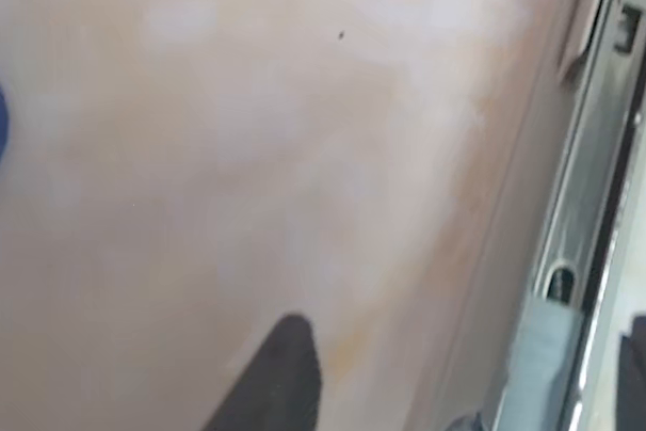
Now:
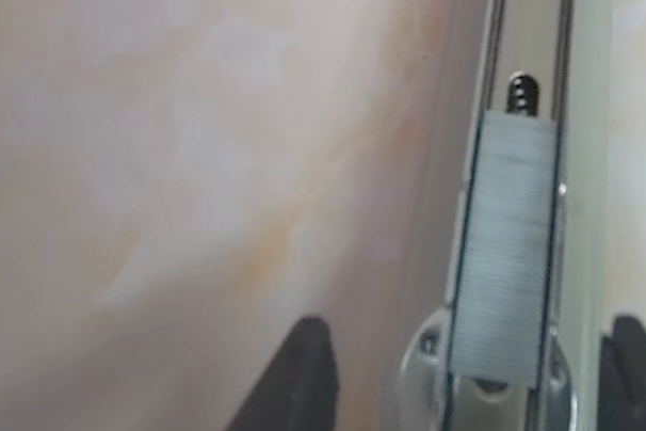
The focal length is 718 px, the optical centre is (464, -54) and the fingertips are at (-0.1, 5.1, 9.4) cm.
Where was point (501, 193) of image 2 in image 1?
[532, 367]
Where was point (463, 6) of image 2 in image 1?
[522, 158]
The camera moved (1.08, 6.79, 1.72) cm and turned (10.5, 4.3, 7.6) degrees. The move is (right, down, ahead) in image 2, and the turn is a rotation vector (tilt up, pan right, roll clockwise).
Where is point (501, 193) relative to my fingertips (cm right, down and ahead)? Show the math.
In image 1: (532, 367)
Lens distortion: small
Corrected for the turn = (532, 367) rotated by (-10.5, -4.3, -7.6) degrees = (555, 551)
Disparity in y = 551 - 193 = 358 px
Pixels from centre = 551 - (-54) = 605 px
Depth = (focal length * move down - pixels from centre * move ahead) / disparity = (718 * 6.79 - 605 * 1.72) / 358 = (4875.22 - 1040.6) / 358 = 3834.62 / 358 = 10.7 cm
Right of the camera ~ 0.6 cm
Down from the camera ~ 3.4 cm
From the fingertips = (right, down, depth) - fingertips = (0.6, 3.4, 10.7) - (-0.1, 5.1, 9.4) = (0.7, -1.7, 1.3) cm
Between the fingers? no
